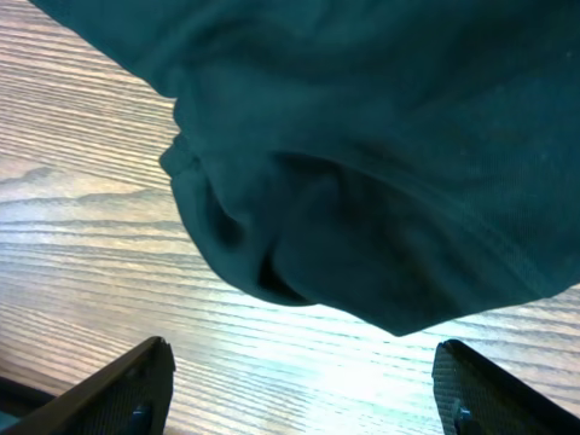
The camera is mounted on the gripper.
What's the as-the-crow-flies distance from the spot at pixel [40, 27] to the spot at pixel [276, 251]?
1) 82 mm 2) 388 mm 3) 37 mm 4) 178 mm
4)
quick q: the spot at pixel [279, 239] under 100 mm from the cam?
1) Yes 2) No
2)
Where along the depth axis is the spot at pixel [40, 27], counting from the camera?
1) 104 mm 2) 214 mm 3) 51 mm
2)
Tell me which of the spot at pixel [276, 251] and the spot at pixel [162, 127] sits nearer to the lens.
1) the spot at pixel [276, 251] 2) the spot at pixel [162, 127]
1)
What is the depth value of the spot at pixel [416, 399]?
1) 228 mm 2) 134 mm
1)
